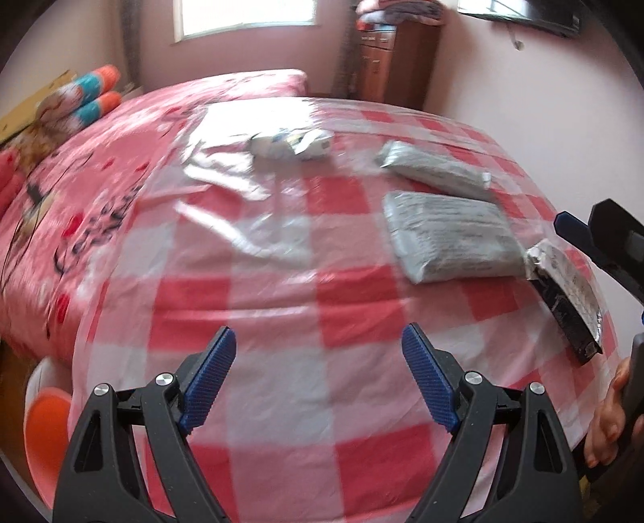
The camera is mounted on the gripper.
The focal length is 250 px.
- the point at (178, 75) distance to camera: 172 centimeters.
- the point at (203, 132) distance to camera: 30 centimeters.
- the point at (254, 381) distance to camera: 12 centimeters.
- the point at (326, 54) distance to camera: 178 centimeters.
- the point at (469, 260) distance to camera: 16 centimeters.
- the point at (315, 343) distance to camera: 14 centimeters.
